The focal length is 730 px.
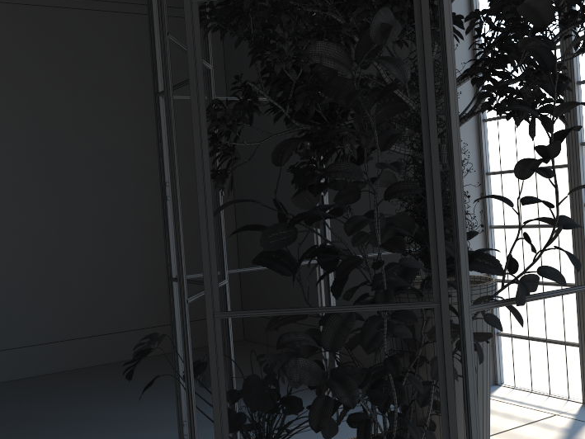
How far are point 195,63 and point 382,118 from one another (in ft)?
3.66

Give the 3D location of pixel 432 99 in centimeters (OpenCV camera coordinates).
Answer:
(46, -39, 242)

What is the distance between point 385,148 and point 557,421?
3.16 meters

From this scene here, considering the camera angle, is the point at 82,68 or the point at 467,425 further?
the point at 82,68

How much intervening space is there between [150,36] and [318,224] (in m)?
1.66

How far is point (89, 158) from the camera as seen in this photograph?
25.2 feet

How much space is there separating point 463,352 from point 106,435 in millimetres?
3475

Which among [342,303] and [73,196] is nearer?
[342,303]

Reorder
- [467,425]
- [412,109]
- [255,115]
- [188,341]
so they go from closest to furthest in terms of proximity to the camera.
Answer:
[467,425]
[188,341]
[412,109]
[255,115]

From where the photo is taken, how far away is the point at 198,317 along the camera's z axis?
27.3 feet

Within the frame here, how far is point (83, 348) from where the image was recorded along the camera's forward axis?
7.60 m

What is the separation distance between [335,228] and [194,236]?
206cm

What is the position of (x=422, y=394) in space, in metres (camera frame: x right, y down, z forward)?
(0.53, 0.72, 3.01)

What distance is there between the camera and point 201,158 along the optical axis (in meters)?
2.52

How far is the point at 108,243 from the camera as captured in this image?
7.77 meters

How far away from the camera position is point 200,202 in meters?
2.52

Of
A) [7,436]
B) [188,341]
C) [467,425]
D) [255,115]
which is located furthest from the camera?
[255,115]

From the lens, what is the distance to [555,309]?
17.6 feet

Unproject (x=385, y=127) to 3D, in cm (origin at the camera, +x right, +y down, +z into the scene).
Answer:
(39, -38, 304)

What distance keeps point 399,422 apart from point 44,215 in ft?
17.2

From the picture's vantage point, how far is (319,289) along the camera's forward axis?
5083 millimetres

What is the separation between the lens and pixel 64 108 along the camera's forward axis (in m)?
7.56

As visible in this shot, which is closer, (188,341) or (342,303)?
(188,341)
